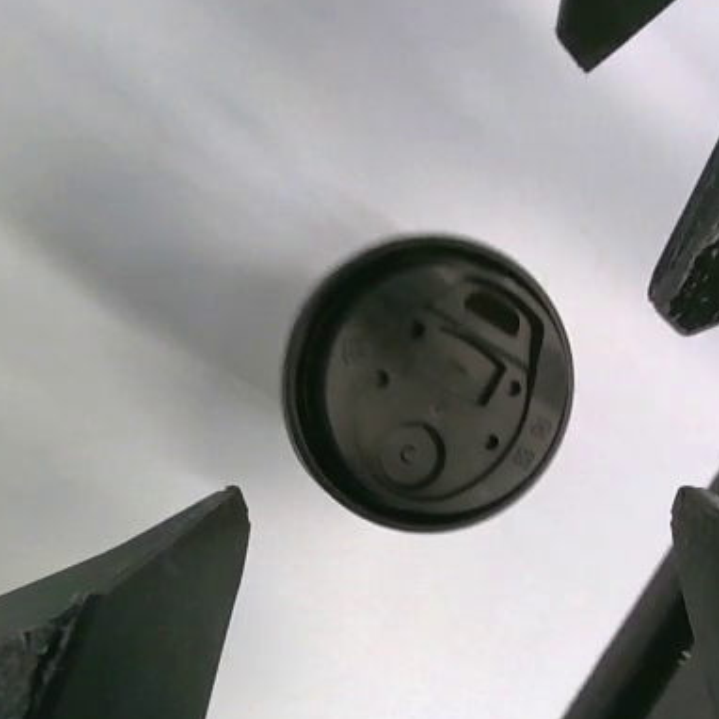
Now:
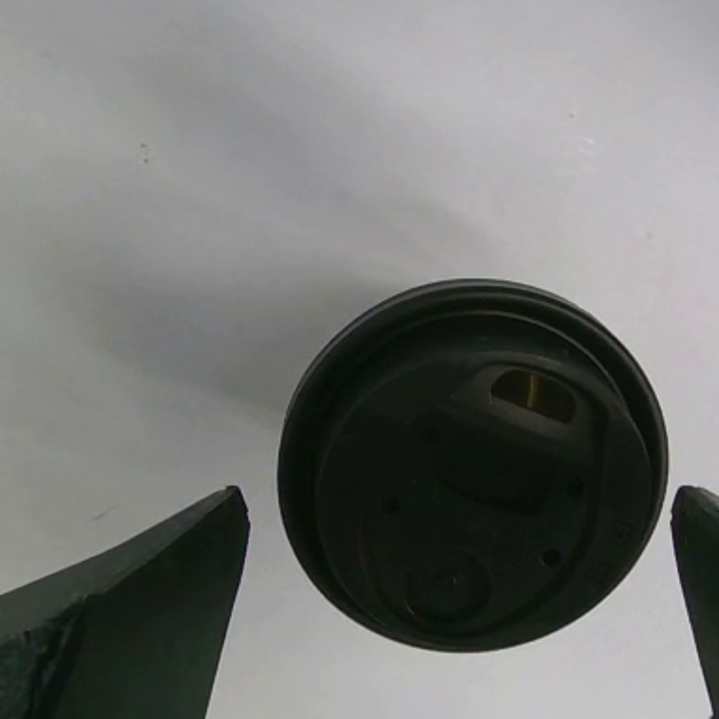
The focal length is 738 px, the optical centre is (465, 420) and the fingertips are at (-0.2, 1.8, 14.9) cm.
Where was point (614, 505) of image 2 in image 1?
[540, 406]
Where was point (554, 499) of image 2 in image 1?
[498, 396]
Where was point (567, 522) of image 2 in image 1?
[506, 416]
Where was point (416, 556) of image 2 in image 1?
[393, 426]
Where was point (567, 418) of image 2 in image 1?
[513, 333]
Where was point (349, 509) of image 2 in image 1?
[350, 377]
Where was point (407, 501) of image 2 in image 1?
[394, 377]
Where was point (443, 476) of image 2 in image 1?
[421, 363]
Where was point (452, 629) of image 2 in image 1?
[411, 494]
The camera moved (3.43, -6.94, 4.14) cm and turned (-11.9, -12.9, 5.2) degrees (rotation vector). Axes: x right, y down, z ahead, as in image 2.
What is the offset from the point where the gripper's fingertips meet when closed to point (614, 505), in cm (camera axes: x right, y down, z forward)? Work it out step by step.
Same point in image 1: (540, 406)
Lens distortion: small
With the camera's turn undone = (540, 406) rotated by (11.9, 12.9, -5.2) degrees = (711, 229)
Disparity in y = 229 - 505 = -276 px
Pixels from centre = 229 - 420 = -191 px
Depth = (focal length × move down - pixels from centre × move ahead) / disparity = (738 × (-6.94) - (-191) × 4.14) / (-276) = (-5121.72 - (-790.74)) / (-276) = -4330.98 / (-276) = 15.7 cm
Right of the camera = (x - centre x) × depth / focal length = (614 - 465) × 15.7 / 738 = 3.2 cm
Down from the camera = (y - centre y) × depth / focal length = (505 - 420) × 15.7 / 738 = 1.8 cm
Offset = (right, down, depth) - fingertips = (3.2, 1.8, 15.7) - (-0.2, 1.8, 14.9) = (3.4, 0.0, 0.8) cm
Is that point where the fingertips would close? maybe
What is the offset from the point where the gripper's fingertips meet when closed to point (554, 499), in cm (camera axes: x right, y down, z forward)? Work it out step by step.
Same point in image 1: (498, 396)
Lens distortion: small
With the camera's turn undone = (498, 396) rotated by (11.9, 12.9, -5.2) degrees = (663, 224)
Disparity in y = 224 - 499 = -275 px
Pixels from centre = 224 - 420 = -196 px
Depth = (focal length × move down - pixels from centre × move ahead) / disparity = (738 × (-6.94) - (-196) × 4.14) / (-275) = (-5121.72 - (-811.44)) / (-275) = -4310.28 / (-275) = 15.7 cm
Right of the camera = (x - centre x) × depth / focal length = (554 - 465) × 15.7 / 738 = 1.9 cm
Down from the camera = (y - centre y) × depth / focal length = (499 - 420) × 15.7 / 738 = 1.7 cm
Offset = (right, down, depth) - fingertips = (1.9, 1.7, 15.7) - (-0.2, 1.8, 14.9) = (2.1, -0.1, 0.8) cm
Is that point where the fingertips would close? maybe
